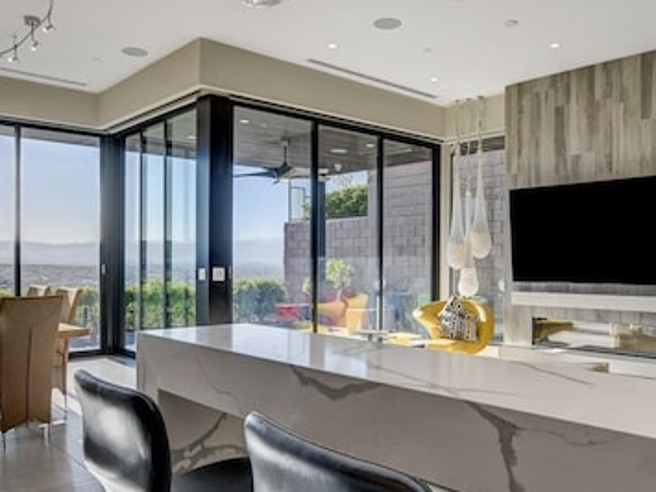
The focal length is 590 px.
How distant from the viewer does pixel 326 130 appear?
23.3 ft

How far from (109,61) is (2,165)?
2.09 metres

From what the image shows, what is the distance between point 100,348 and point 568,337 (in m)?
5.74

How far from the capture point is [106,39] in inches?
227

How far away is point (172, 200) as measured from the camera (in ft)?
22.6

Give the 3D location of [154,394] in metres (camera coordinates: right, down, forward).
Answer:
(-0.54, 0.47, 1.91)

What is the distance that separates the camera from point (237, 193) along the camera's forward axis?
245 inches

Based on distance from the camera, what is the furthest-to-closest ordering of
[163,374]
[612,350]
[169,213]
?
[169,213] → [612,350] → [163,374]

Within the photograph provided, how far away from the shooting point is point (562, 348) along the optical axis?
617cm

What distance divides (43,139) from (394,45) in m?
4.57

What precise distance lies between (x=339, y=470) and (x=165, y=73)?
608 centimetres

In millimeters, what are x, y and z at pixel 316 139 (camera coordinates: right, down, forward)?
(-109, -1232, 7003)

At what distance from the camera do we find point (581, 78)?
241 inches

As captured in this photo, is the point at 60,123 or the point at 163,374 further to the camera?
the point at 60,123

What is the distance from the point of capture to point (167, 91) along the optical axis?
20.4ft

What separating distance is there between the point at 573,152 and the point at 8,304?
5.34 meters

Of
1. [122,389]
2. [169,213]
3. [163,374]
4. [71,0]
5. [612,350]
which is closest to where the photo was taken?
[122,389]

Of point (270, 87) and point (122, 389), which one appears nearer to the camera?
point (122, 389)

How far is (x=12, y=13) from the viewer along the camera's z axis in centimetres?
519

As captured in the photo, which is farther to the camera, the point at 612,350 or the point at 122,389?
the point at 612,350

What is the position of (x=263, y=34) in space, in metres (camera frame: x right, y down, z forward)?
(-0.57, -1.91, 5.52)

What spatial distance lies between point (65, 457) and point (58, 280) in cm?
409

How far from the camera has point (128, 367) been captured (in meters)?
7.06
